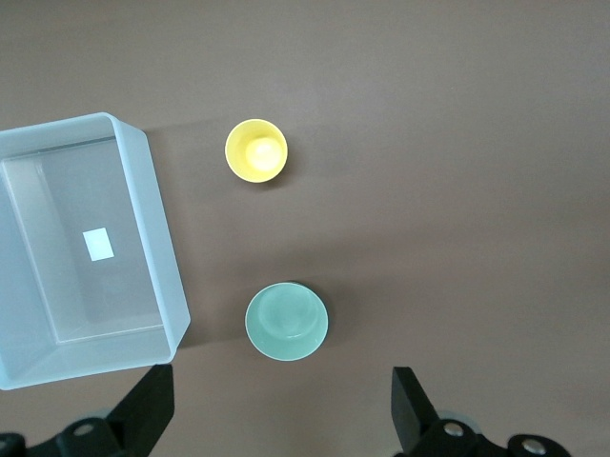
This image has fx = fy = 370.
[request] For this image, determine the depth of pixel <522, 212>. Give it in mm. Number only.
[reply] 550
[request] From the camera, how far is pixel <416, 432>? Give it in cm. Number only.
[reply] 11.3
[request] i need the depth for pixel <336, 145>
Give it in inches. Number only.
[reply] 21.0
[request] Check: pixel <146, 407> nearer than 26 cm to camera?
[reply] yes
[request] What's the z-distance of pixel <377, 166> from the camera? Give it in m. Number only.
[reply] 0.538
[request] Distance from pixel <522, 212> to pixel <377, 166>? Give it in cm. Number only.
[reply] 23.1
